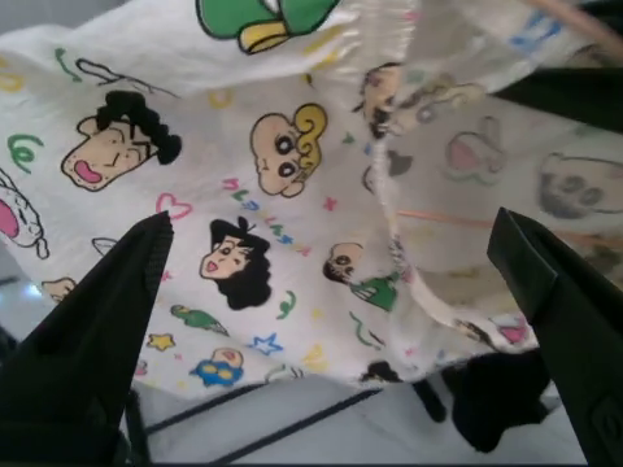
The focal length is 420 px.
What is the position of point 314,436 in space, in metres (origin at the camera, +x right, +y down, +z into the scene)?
(0.008, 0.510, 1.057)

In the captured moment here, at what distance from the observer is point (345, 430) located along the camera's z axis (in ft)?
3.515

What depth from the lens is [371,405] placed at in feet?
3.656

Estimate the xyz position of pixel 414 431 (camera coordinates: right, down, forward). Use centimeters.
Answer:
(26.2, 50.4, 107.9)

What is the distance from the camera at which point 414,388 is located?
44.61 inches

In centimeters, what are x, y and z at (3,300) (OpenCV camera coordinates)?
(-93.8, 20.4, 124.8)

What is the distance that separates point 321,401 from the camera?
111.1 cm

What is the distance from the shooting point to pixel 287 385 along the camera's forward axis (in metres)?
1.131

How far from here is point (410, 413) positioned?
110.5 centimetres

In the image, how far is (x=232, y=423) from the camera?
1.060 meters

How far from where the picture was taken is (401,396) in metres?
1.131

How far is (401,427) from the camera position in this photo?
108.4 cm
